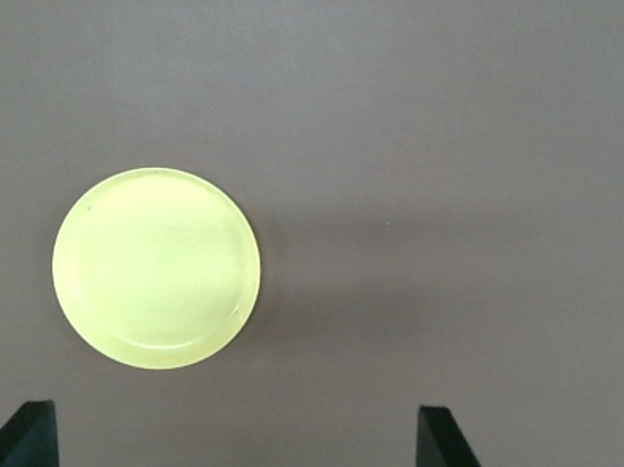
how much further forward from the fingertips to the yellow plate at (157, 260)
Use cm. Reply in plain English.
Moving straight along its axis, the tool tip reaches the level of the yellow plate at (157, 260) after 39.7 centimeters.
By how much, and which way, is the yellow plate at (157, 260) off to the side of the gripper (cm)? Reply in plain English.
The side offset from the fingertips to the yellow plate at (157, 260) works out to 10.0 centimeters left.
